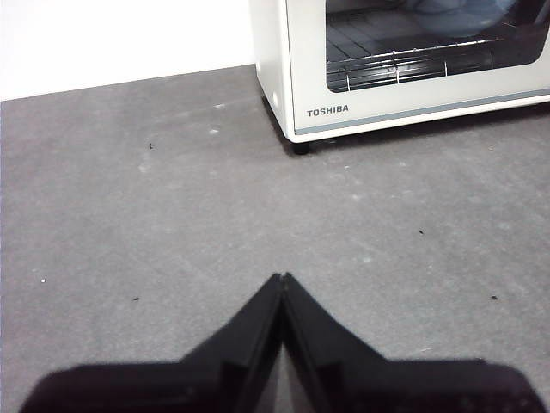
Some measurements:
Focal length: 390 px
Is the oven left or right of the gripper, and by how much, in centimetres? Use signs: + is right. 5.9
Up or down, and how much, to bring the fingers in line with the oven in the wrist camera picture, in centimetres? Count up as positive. 6.6
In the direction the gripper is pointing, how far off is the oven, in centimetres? 27.6
